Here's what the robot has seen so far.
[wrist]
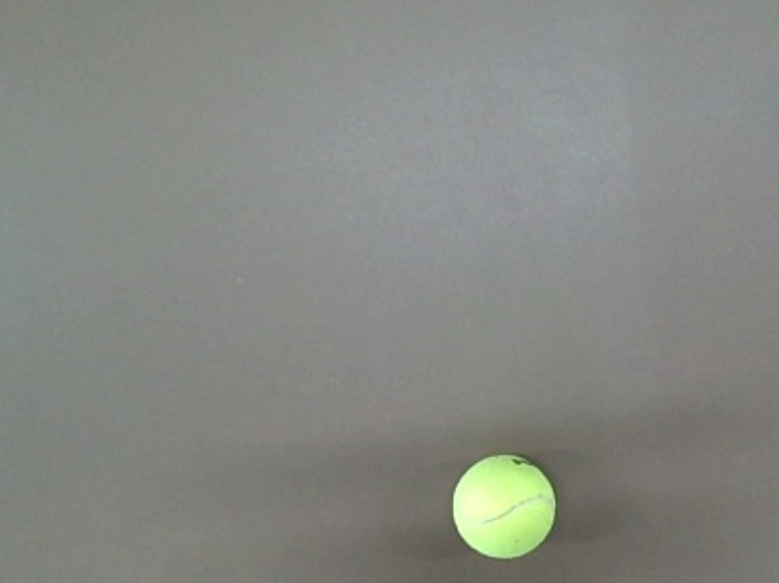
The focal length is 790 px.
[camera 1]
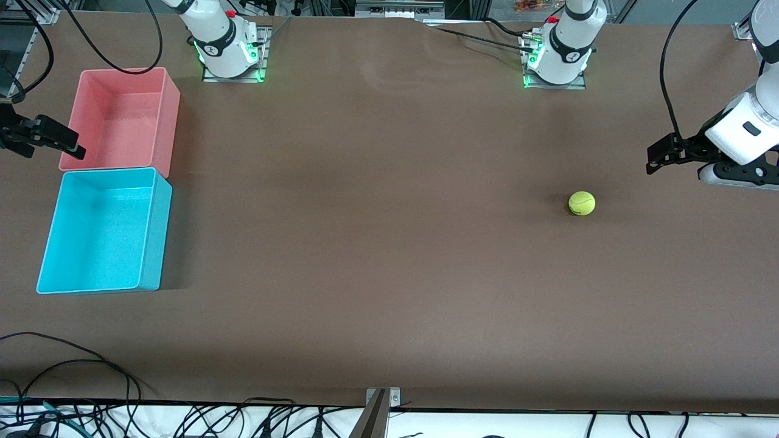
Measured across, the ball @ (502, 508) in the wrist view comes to seventy-one millimetres.
